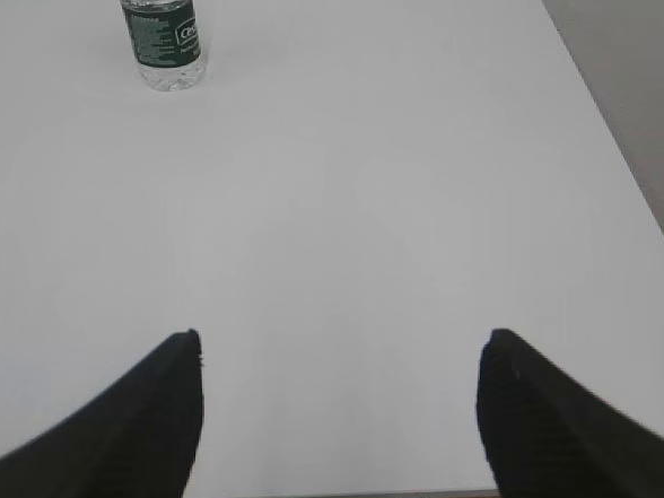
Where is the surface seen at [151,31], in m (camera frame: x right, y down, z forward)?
(-0.156, -0.189, 0.481)

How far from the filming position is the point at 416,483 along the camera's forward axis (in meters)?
0.31

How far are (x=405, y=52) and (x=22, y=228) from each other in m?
0.40

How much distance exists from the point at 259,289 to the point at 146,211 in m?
0.12

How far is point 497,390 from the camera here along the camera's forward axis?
106 millimetres

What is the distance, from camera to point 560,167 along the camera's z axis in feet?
1.57

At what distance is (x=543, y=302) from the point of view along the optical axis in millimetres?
386

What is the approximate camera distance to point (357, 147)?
0.49m

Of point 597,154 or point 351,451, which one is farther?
point 597,154

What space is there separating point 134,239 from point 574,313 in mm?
317

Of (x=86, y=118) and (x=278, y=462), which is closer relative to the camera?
(x=278, y=462)

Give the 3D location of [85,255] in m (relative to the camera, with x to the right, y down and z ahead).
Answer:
(-0.175, 0.005, 0.401)

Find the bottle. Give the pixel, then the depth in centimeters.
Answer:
(162, 37), 48.6 centimeters

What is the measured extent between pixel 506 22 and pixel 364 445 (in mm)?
524

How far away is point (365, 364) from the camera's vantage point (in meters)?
0.35

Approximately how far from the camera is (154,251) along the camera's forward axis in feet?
1.33

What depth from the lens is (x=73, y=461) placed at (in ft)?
0.24
